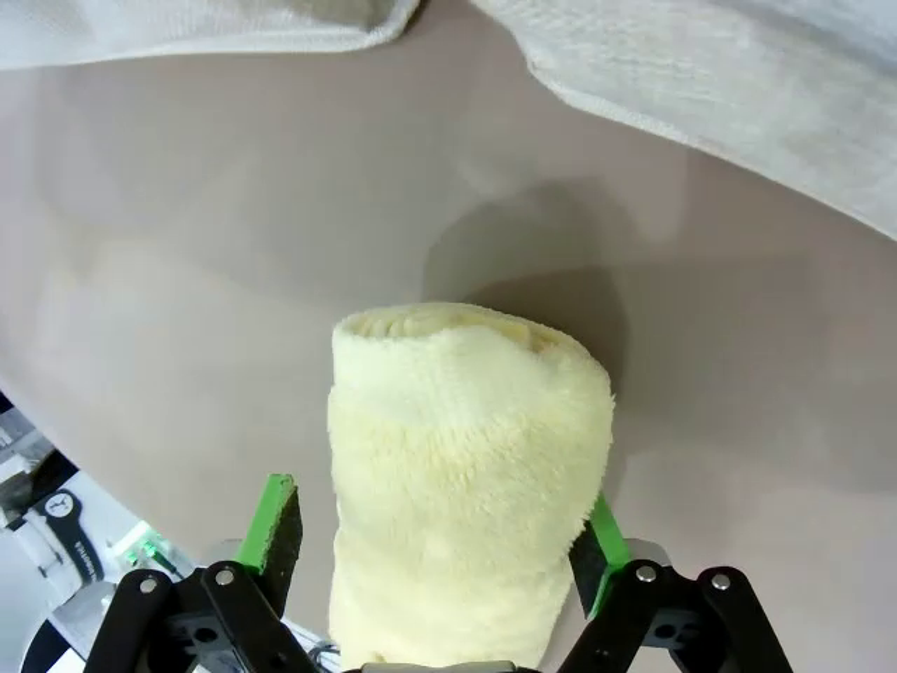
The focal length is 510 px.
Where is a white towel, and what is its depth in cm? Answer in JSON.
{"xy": [471, 412], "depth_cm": 10.4}
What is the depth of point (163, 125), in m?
0.182
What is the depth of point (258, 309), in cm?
19.5
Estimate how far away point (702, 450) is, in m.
0.149
